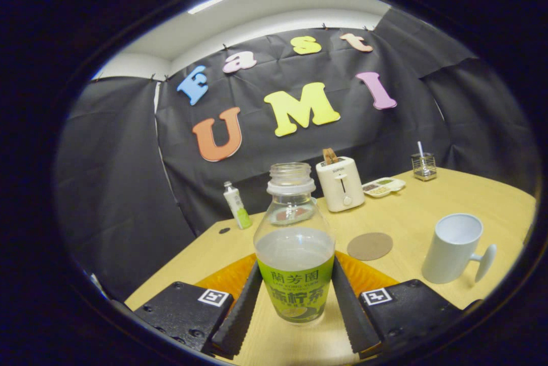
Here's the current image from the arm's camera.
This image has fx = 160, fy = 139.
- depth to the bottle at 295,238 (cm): 10
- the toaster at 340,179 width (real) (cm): 12
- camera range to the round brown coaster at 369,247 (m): 0.28
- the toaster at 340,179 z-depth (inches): 18
